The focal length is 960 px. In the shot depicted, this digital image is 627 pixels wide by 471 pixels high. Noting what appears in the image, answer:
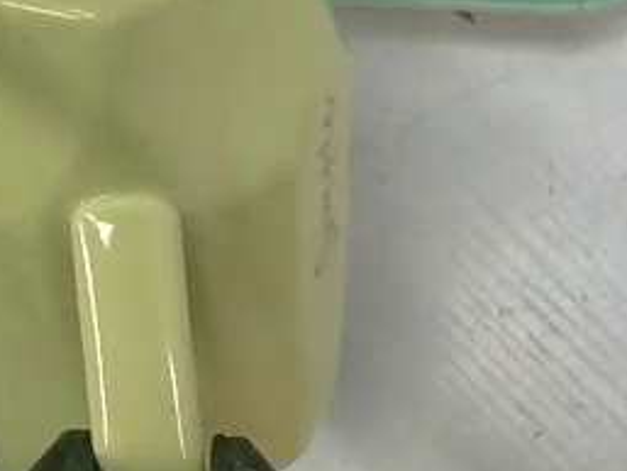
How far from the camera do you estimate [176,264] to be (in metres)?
0.132

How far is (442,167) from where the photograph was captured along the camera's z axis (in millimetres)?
319

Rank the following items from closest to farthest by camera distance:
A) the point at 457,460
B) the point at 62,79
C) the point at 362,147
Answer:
the point at 62,79, the point at 457,460, the point at 362,147

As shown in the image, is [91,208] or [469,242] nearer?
[91,208]

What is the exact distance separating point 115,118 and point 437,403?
0.658ft

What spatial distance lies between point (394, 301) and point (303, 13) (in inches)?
7.19

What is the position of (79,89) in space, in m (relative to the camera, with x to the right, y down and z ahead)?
(-0.030, -0.019, 0.122)

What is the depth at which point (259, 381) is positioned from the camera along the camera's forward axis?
159mm

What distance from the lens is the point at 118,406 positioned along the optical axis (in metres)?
0.126

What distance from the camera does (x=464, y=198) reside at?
315mm

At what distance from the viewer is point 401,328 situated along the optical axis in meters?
0.310

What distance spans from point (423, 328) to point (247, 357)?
16.0cm

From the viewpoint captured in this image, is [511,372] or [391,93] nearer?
[511,372]

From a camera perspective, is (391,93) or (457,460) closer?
(457,460)

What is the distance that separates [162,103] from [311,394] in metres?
0.066

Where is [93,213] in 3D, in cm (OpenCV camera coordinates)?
(-3.0, -0.3, 12.9)

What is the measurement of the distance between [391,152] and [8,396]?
0.193m

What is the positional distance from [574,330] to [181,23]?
0.207m

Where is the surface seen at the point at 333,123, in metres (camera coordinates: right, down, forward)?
(0.003, -0.017, 0.154)

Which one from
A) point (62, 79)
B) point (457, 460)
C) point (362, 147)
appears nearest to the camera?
point (62, 79)

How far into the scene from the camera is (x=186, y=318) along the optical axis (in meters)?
0.132

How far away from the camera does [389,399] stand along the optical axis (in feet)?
1.003

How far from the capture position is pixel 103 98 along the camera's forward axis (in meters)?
0.123
